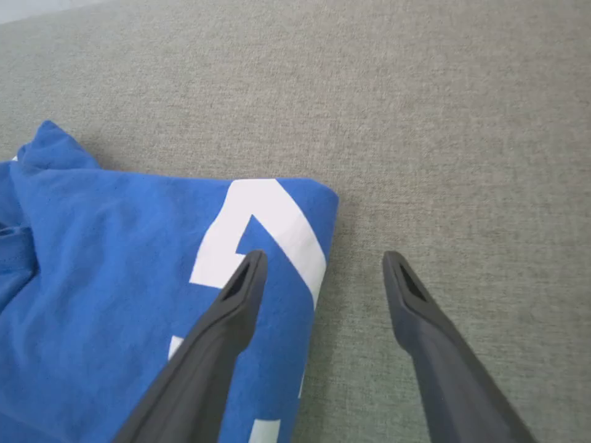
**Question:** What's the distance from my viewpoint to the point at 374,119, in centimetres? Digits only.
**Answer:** 18.3

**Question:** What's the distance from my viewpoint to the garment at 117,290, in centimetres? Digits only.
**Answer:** 13.8

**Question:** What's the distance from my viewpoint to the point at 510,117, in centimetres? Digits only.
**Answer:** 16.2

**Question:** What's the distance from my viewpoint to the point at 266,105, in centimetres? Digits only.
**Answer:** 21.0

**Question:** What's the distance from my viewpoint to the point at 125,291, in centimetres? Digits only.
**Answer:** 13.7

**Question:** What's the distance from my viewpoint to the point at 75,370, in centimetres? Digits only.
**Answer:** 13.2

